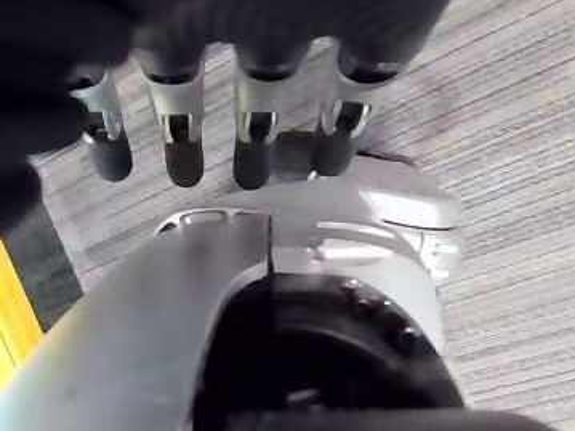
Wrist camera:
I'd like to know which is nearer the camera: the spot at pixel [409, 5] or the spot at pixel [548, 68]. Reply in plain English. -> Going with the spot at pixel [409, 5].
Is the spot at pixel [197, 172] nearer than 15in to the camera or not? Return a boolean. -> true
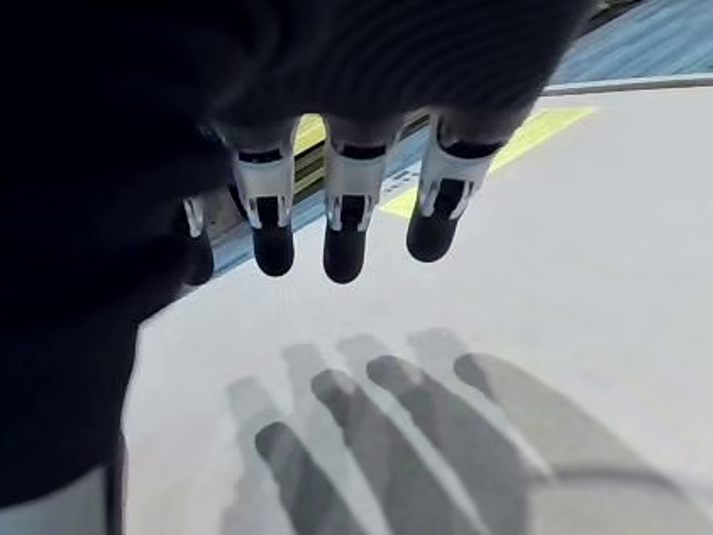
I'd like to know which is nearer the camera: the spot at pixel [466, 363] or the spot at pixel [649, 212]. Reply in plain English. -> Going with the spot at pixel [466, 363].
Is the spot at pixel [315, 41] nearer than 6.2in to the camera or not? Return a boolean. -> true
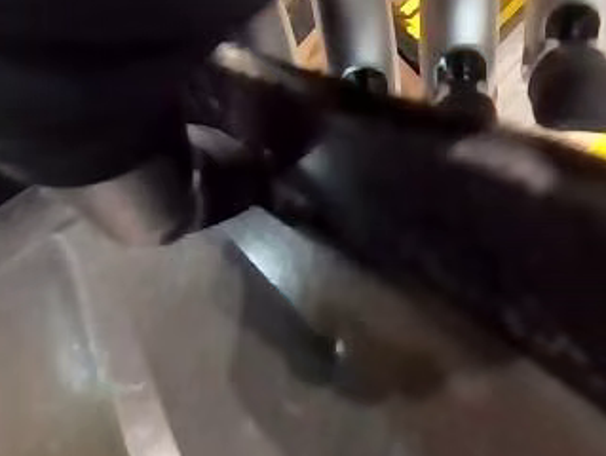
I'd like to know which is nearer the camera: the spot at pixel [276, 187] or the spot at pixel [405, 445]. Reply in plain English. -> Going with the spot at pixel [405, 445].
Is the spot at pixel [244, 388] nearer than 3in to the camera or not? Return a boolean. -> false
